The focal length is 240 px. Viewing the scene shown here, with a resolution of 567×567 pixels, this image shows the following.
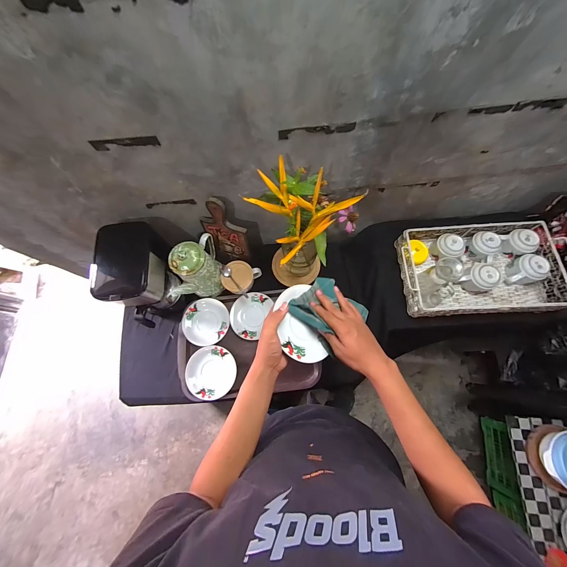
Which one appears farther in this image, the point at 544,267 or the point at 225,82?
the point at 544,267

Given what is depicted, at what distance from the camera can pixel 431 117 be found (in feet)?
1.484

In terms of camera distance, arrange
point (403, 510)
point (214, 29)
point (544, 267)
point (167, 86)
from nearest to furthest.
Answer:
point (403, 510), point (214, 29), point (167, 86), point (544, 267)

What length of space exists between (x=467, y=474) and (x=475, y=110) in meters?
0.605

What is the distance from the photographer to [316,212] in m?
0.519

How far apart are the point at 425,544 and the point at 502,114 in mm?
662

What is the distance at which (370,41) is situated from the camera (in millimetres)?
331

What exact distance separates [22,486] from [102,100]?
1.624 meters

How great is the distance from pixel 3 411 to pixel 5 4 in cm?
165.9

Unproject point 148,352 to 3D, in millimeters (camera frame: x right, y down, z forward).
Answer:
(-415, 212, 745)

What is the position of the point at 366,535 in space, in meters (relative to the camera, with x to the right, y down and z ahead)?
(0.075, 0.226, 0.217)

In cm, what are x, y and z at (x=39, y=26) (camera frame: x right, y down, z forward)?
(-27.6, -29.2, 27.5)

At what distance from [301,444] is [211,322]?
1.581ft

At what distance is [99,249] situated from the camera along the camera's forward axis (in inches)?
22.48

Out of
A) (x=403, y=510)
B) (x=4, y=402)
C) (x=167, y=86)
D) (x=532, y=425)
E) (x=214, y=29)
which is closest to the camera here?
(x=403, y=510)

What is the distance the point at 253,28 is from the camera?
30.0 centimetres

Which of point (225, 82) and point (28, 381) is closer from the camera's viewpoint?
point (225, 82)

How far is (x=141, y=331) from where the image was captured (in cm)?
75.6

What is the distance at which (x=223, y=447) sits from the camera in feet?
1.223

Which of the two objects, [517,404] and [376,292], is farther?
[517,404]

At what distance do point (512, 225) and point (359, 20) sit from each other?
726 millimetres

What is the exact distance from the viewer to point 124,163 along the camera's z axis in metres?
0.467

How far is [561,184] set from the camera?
675mm
